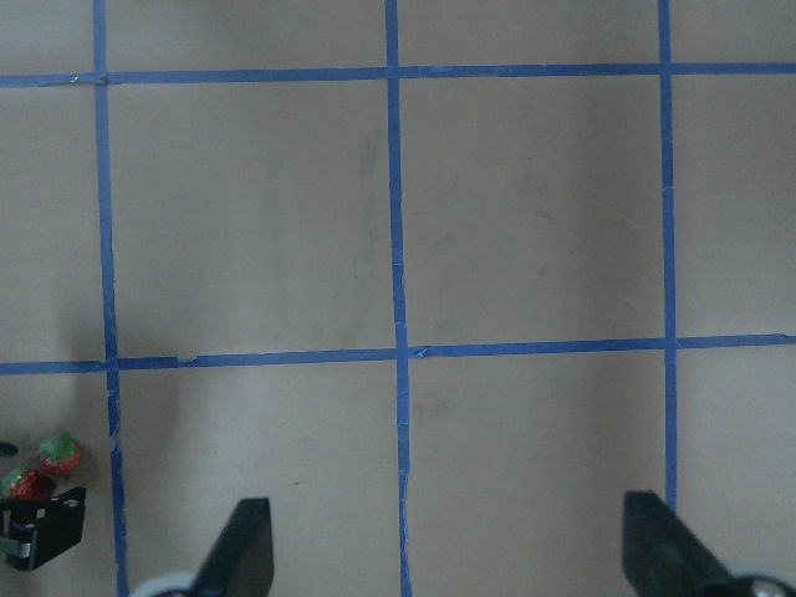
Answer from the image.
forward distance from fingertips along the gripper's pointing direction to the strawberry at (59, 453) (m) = 0.287
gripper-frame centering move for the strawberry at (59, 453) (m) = 0.287 left; 0.095 down
